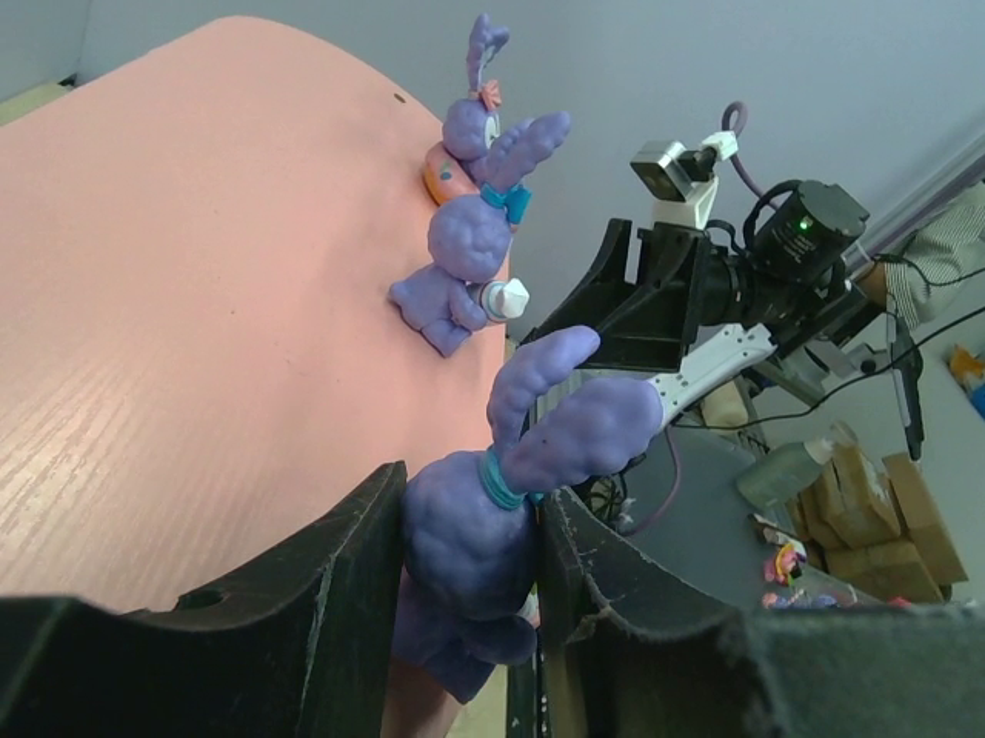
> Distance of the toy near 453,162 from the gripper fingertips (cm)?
20.3 cm from the fingertips.
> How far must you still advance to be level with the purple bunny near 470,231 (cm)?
The purple bunny near 470,231 is 9.5 cm ahead.
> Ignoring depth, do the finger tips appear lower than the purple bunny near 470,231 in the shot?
Yes.
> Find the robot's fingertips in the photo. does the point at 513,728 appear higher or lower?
In the photo, the point at 513,728 appears lower than the robot's fingertips.
